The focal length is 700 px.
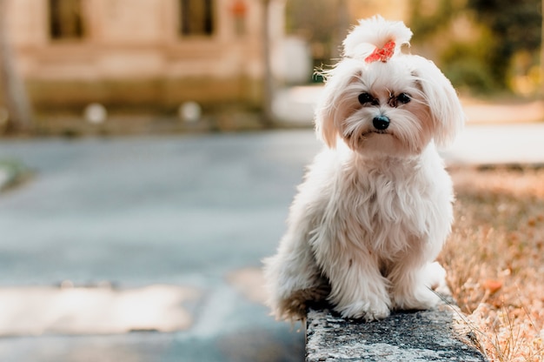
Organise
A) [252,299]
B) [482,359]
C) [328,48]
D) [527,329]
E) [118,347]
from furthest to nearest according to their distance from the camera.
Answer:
[328,48]
[252,299]
[118,347]
[527,329]
[482,359]

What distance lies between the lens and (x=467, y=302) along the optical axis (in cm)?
358

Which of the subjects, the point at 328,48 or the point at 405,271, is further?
the point at 328,48

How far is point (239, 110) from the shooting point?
57.9ft

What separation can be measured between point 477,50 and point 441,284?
866 inches

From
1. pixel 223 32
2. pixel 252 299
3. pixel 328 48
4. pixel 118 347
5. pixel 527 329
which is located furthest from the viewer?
pixel 328 48

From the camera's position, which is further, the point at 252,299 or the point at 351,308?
the point at 252,299

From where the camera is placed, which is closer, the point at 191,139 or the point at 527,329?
the point at 527,329

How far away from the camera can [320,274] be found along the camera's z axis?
3.41 meters

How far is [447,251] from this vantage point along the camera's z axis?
4.16 meters

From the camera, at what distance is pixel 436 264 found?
3748 millimetres

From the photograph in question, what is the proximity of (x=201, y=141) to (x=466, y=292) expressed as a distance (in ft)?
32.4

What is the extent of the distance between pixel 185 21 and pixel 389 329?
15939 mm

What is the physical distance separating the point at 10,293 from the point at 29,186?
4701 mm

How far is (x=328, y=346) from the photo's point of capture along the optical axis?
2875 mm

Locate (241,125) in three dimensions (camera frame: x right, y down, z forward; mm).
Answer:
(-651, -1164, 14852)

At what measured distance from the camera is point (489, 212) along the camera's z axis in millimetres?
5832

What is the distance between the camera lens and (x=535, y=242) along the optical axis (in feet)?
15.6

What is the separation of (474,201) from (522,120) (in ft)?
30.4

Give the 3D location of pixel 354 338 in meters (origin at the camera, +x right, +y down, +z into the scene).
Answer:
(0.34, 0.66, 2.96)

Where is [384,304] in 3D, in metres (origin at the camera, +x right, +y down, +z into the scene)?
(0.51, 0.56, 3.19)

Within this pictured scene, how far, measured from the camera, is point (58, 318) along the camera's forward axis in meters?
4.70

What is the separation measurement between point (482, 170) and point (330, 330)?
5.88 m
